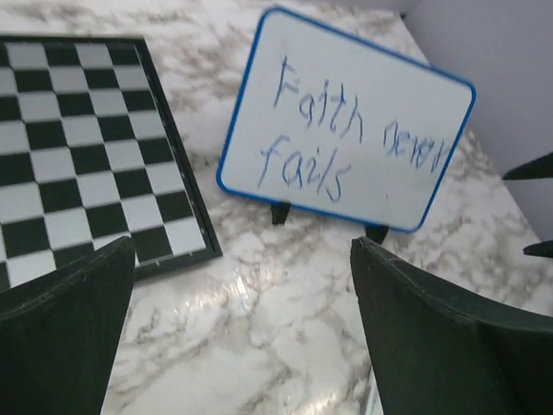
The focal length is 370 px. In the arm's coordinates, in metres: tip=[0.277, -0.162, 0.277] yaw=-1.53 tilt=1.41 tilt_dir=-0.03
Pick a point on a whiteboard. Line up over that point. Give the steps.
Whiteboard: pixel (345, 131)
Going straight down, the gripper lands at: (152, 343)
Error right in the image ≈ 0.182 m
Error up in the image ≈ 0.237 m
Image right, in the arm's axes = (cos(yaw), sin(yaw)) = (cos(-1.53), sin(-1.53)) = (0.041, -0.999)
Image up, in the arm's axes = (-sin(yaw), cos(yaw)) = (0.999, 0.041)
Move = error right * image right + error up * image up = 0.182 * (0.041, -0.999) + 0.237 * (0.999, 0.041) = (0.244, -0.172) m
Target = tip + move = (0.277, -0.162) + (0.244, -0.172) = (0.521, -0.334) m
Length of the move = sqrt(0.244^2 + (-0.172)^2) = 0.299 m
Lined up to begin with (within 0.02 m)? 0.299 >= 0.02, so no
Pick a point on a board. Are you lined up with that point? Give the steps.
Board: pixel (70, 160)
Going straight down, the gripper lands at: (152, 343)
Error right in the image ≈ -0.111 m
Error up in the image ≈ 0.169 m
Image right, in the arm's axes = (cos(yaw), sin(yaw)) = (cos(-1.53), sin(-1.53)) = (0.041, -0.999)
Image up, in the arm's axes = (-sin(yaw), cos(yaw)) = (0.999, 0.041)
Move = error right * image right + error up * image up = -0.111 * (0.041, -0.999) + 0.169 * (0.999, 0.041) = (0.164, 0.118) m
Target = tip + move = (0.277, -0.162) + (0.164, 0.118) = (0.441, -0.044) m
Length of the move = sqrt(0.164^2 + 0.118^2) = 0.202 m
Lined up (within 0.02 m)? 0.202 >= 0.02, so no
